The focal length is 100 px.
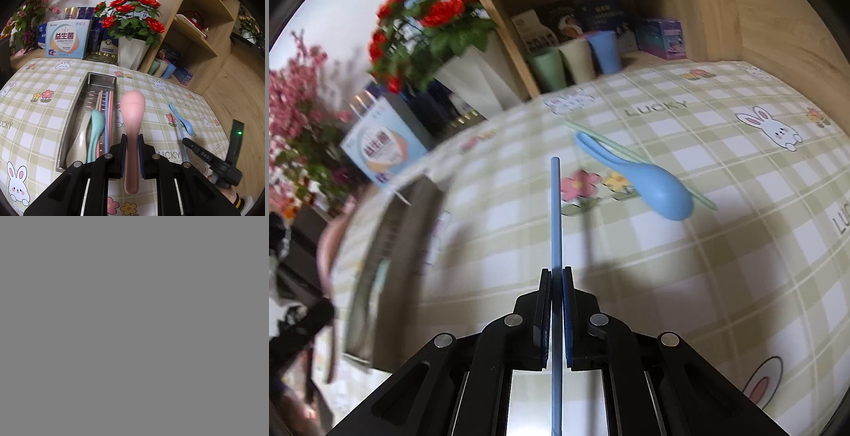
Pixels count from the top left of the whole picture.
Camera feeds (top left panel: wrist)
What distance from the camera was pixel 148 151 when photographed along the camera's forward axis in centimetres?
8.4

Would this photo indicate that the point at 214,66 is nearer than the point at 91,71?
No

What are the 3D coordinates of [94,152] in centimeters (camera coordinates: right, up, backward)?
(-7.1, -7.8, -17.1)

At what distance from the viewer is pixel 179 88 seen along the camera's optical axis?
56.7cm

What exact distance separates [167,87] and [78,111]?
43.1 cm

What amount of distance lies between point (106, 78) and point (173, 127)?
0.874ft

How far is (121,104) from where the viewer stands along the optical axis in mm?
155

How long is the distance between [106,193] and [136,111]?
4.49 inches

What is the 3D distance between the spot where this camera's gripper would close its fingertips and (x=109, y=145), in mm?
79

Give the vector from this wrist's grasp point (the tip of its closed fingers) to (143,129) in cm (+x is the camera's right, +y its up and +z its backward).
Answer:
(3.1, -1.5, -13.2)

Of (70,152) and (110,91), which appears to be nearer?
(70,152)

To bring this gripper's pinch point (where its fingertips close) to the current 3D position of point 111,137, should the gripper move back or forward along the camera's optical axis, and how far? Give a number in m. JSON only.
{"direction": "forward", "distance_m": 0.063}

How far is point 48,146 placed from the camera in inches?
5.70

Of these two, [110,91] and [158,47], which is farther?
[158,47]

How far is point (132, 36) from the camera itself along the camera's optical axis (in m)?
0.338

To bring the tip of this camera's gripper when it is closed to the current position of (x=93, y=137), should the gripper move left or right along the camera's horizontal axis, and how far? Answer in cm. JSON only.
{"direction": "left", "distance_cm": 7.4}

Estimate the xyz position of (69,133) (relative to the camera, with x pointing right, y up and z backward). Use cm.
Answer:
(-11.9, -4.4, -16.6)

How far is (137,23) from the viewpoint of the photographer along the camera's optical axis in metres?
0.265

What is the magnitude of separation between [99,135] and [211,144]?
43.5cm

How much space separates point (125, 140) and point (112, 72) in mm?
366

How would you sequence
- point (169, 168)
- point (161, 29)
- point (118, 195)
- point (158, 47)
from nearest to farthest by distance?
point (169, 168) → point (118, 195) → point (161, 29) → point (158, 47)

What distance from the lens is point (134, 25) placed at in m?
0.267

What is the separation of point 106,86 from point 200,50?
30.04 inches

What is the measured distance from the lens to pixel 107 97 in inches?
11.21

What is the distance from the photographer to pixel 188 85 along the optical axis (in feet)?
2.320

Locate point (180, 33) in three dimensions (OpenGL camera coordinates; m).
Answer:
(0.368, 0.583, -0.535)

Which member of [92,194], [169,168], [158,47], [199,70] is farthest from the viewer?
[199,70]
